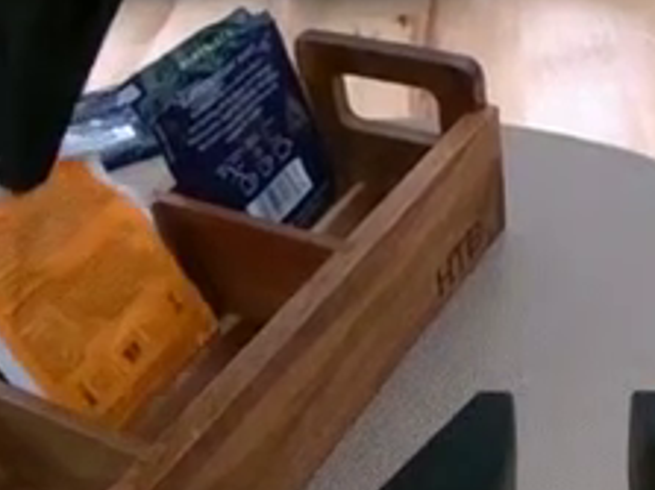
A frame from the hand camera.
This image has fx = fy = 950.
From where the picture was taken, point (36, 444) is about 24 centimetres away.
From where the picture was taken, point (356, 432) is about 27 centimetres away.
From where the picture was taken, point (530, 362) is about 28 centimetres away.
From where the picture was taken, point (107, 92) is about 46 centimetres away.
